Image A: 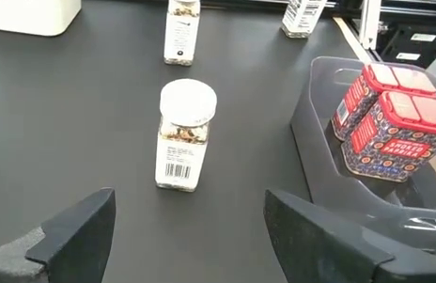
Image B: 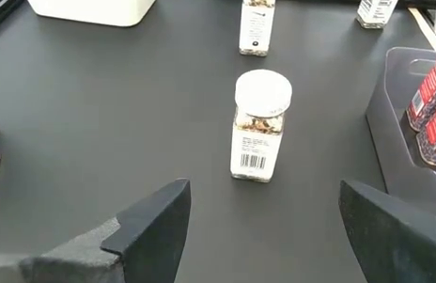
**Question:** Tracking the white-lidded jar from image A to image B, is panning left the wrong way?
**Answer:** yes

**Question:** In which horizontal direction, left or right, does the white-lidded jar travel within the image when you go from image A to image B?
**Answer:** right

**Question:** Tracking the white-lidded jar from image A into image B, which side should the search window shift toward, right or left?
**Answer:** right

